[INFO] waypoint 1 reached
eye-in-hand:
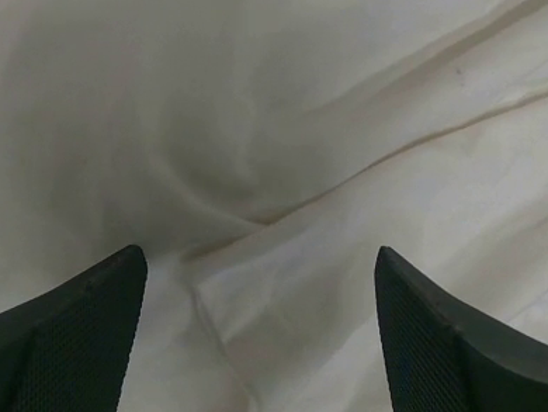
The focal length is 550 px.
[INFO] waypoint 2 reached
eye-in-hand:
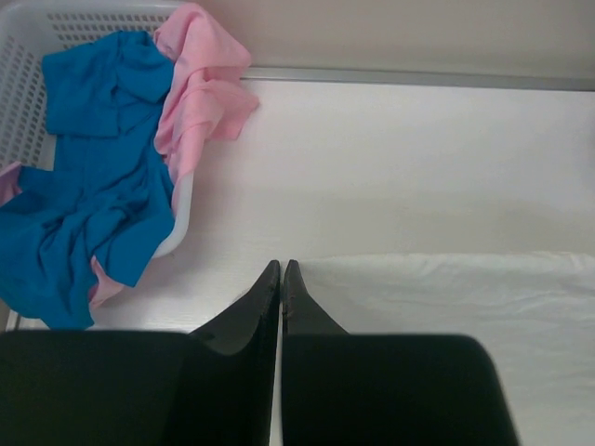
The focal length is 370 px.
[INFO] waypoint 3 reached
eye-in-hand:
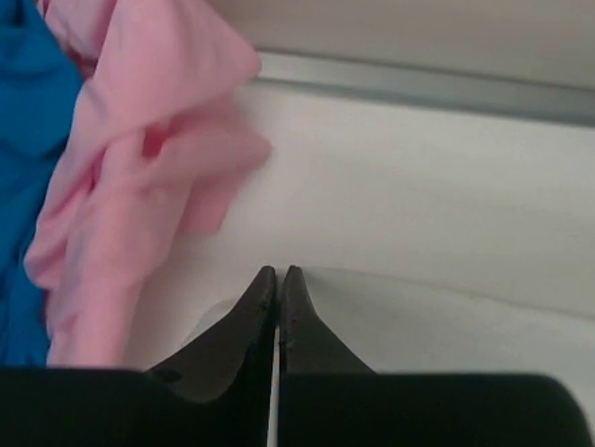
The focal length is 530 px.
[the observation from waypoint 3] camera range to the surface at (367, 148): 381 mm
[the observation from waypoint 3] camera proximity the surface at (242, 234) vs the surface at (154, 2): The surface at (154, 2)
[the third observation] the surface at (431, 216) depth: 374 mm
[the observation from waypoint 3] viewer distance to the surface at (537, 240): 377 mm
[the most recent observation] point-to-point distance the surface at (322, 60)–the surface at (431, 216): 141 mm
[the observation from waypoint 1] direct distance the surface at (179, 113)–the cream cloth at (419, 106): 87 mm
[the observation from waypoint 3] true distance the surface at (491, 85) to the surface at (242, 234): 221 mm
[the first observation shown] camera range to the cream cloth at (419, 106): 196 mm
